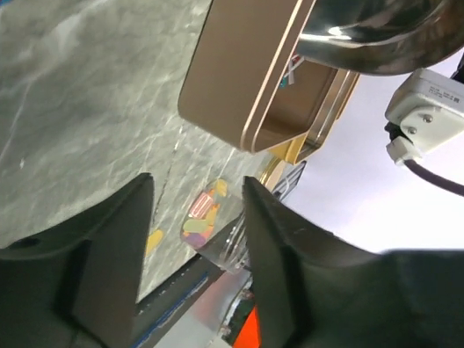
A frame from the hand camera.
Lining my fingers up with the shiny steel scoop takes a sideways move of 17.2 cm to the right.
Along where the gripper points, the separation between its tips and the shiny steel scoop is 21.0 cm.
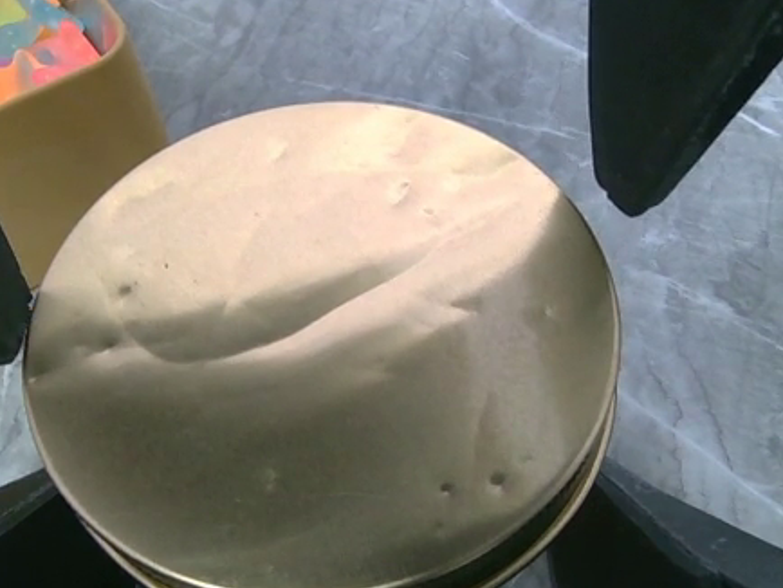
Lining my fingers up with the dented gold lid takes a sideways move of 0.1 cm to the left.
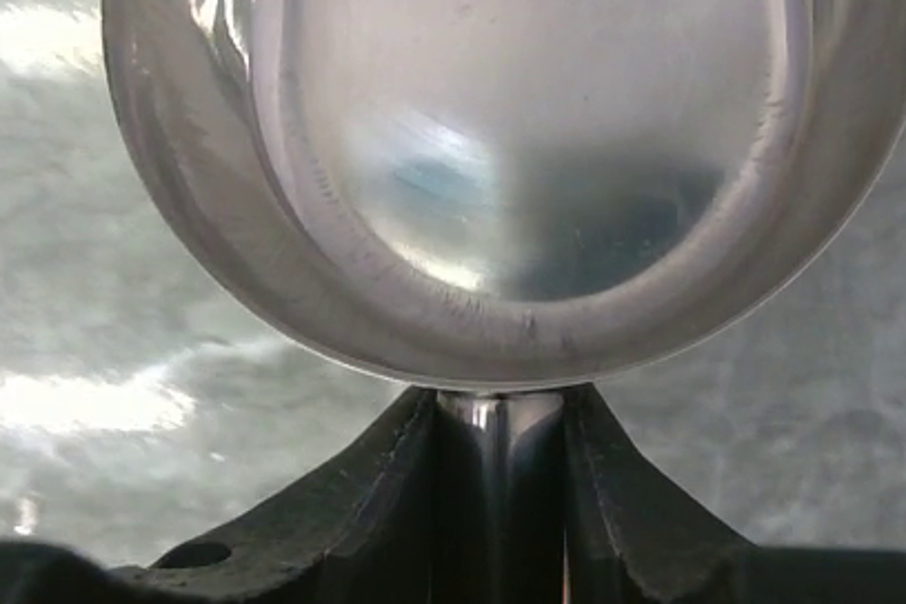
Lining my fingers up with the shiny metal scoop seen at x=509, y=63 takes a sideways move of 0.1 cm to the right.
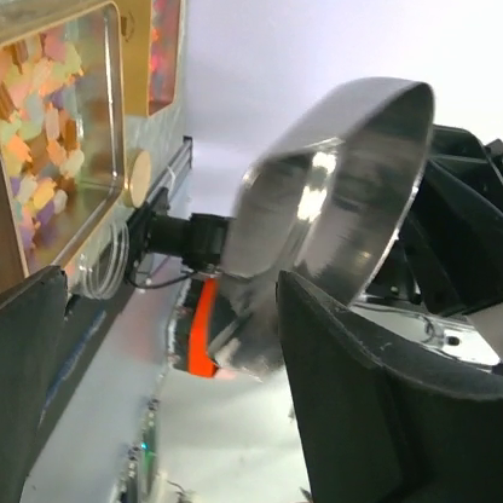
Lining my fingers up with the shiny steel scoop takes a sideways move of 6.0 cm to the right.
